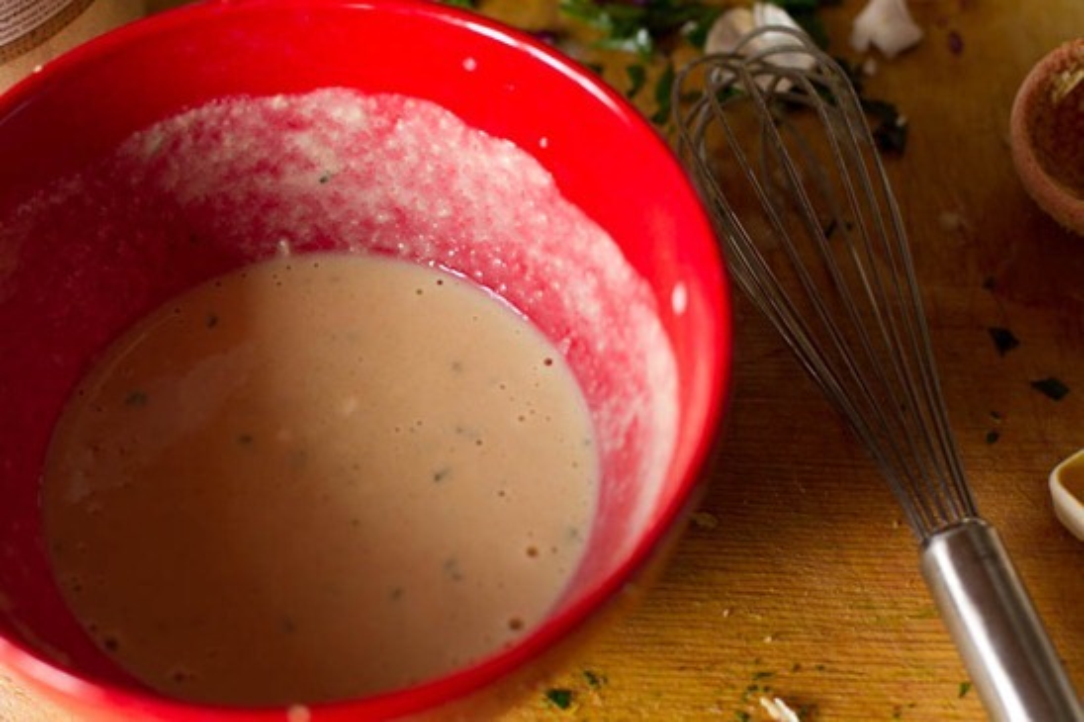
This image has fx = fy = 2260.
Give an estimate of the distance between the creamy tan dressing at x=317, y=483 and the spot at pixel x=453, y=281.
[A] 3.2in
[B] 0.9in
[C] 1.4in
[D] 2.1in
[A] 3.2in
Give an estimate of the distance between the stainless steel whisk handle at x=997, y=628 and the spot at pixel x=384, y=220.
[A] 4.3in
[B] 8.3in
[B] 8.3in
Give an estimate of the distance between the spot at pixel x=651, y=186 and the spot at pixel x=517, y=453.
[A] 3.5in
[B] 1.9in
[A] 3.5in
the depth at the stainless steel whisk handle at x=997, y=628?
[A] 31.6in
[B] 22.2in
[B] 22.2in
